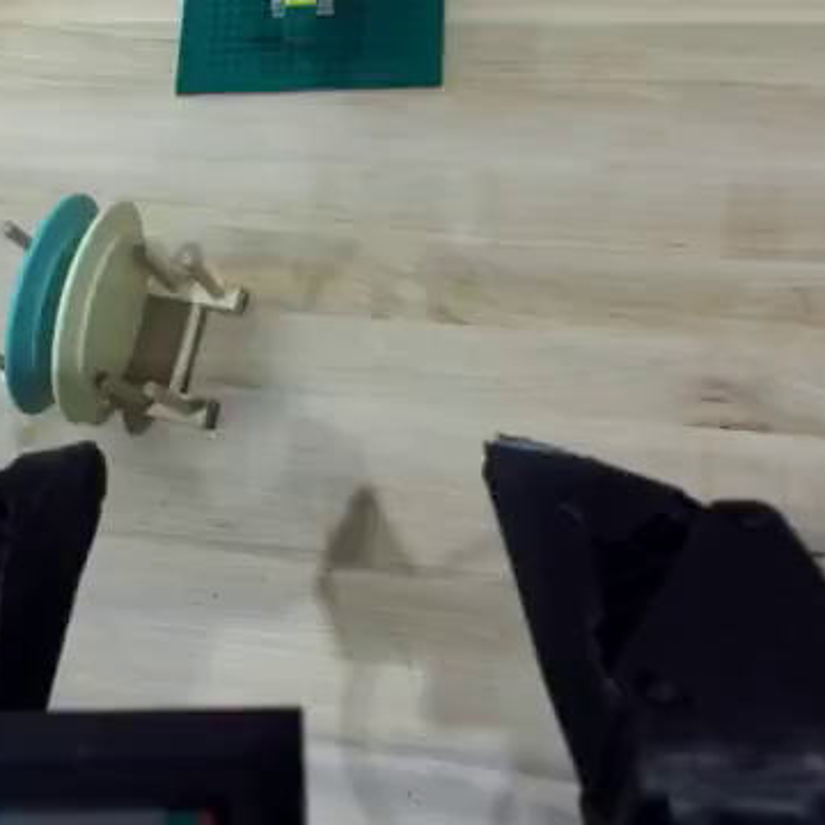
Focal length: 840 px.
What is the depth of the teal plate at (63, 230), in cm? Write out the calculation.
Actual size ≈ 10.3 cm
Edge pixels: (19, 407), (68, 197)
Size in the image = √((68 − 19)² + (407 − 197)²) = 216 px
Depth = focal length × actual size / size in the image = 840 × 10.3 / 216 = 40.1 cm
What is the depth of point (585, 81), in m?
0.47
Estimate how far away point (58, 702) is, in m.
0.46
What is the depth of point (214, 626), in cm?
45.2
